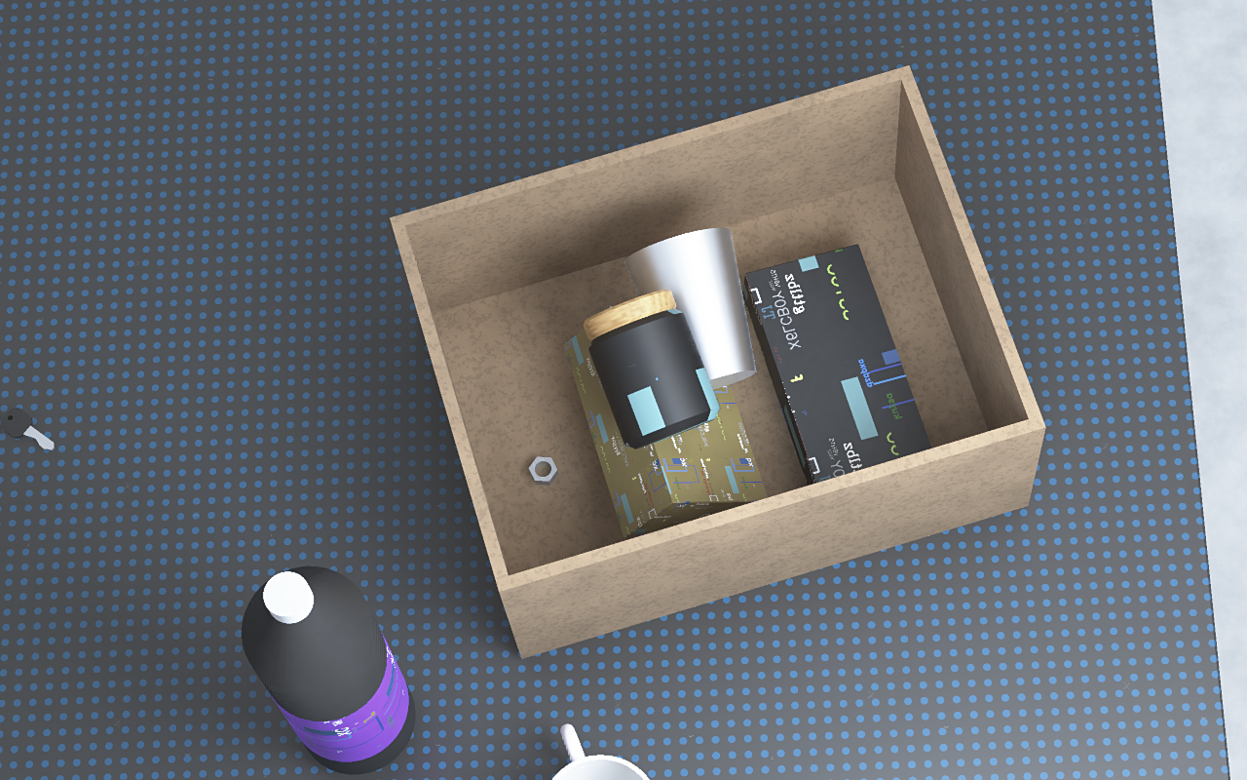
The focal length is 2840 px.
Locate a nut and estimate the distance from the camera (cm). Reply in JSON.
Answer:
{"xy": [540, 463], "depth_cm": 217.9}

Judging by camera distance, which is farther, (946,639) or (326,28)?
(326,28)

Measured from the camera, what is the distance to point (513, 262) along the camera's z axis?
2195mm

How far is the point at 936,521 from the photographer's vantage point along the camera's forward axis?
2121 mm

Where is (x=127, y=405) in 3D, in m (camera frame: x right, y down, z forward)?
(-0.389, 0.012, 2.227)

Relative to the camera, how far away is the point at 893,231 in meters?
2.239

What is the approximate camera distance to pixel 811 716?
210.4cm

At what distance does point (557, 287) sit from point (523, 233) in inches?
3.82

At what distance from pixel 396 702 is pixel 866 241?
0.531m

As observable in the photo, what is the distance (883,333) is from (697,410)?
8.71 inches

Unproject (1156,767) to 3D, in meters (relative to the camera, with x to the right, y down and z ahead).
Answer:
(0.389, 0.275, 2.075)

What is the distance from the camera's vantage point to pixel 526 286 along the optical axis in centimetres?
224.0

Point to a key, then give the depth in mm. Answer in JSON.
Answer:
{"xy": [24, 428], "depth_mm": 2221}

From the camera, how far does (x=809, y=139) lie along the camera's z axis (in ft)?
7.048

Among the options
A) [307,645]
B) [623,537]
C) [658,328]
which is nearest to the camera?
[307,645]

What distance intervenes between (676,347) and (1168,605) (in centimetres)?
42.8

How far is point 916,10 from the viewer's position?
2.312 m

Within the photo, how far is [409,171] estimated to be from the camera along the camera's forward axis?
2.286 meters

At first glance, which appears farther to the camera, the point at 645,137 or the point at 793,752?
the point at 645,137
